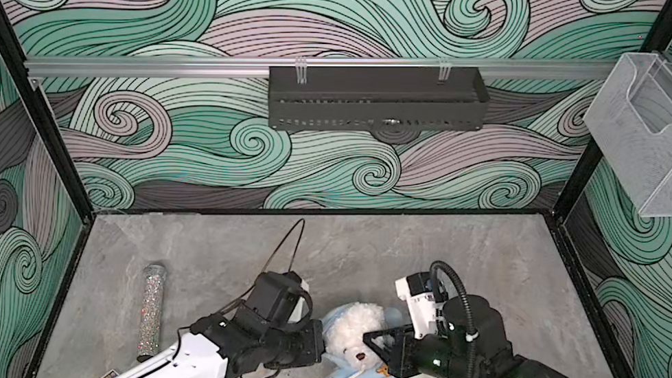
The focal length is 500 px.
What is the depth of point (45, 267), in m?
1.097
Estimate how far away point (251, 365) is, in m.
0.628
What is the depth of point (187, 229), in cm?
120.9
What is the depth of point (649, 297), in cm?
97.5
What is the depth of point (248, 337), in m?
0.611
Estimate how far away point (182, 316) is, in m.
1.042
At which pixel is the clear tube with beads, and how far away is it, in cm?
(153, 275), 105.5 cm
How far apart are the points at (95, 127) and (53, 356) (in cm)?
49.3
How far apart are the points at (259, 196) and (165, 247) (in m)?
0.259
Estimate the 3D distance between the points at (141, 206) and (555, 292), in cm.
99.8
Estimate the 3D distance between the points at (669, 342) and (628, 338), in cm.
11.0
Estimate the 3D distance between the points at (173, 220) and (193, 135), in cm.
22.2
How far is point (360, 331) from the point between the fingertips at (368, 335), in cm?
2.0
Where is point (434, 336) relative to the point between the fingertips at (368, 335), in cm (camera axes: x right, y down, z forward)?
8.1, -1.3, -9.1
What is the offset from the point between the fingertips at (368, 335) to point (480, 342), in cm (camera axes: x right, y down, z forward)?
10.4, -2.4, -20.2
